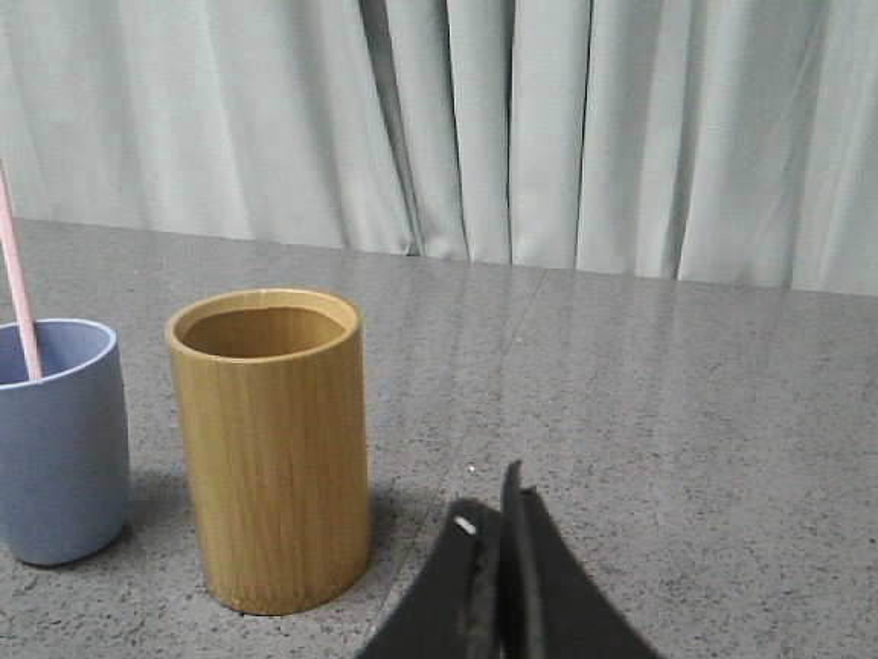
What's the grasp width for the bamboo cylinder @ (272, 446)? roughly 7.8 centimeters
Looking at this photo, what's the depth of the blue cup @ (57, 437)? roughly 34.1 centimeters
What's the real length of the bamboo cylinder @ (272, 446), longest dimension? roughly 15.2 centimeters
